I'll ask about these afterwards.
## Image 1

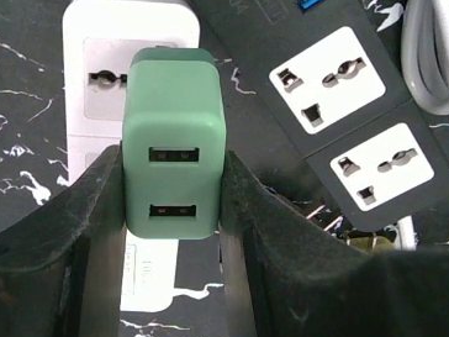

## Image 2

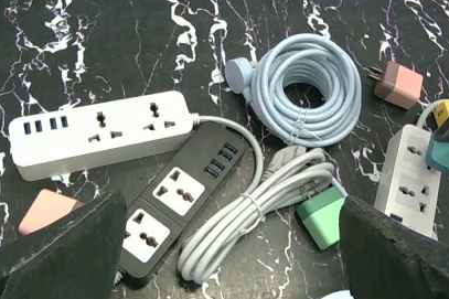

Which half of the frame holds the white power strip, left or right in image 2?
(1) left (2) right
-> (1) left
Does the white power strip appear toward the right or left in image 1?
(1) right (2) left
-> (2) left
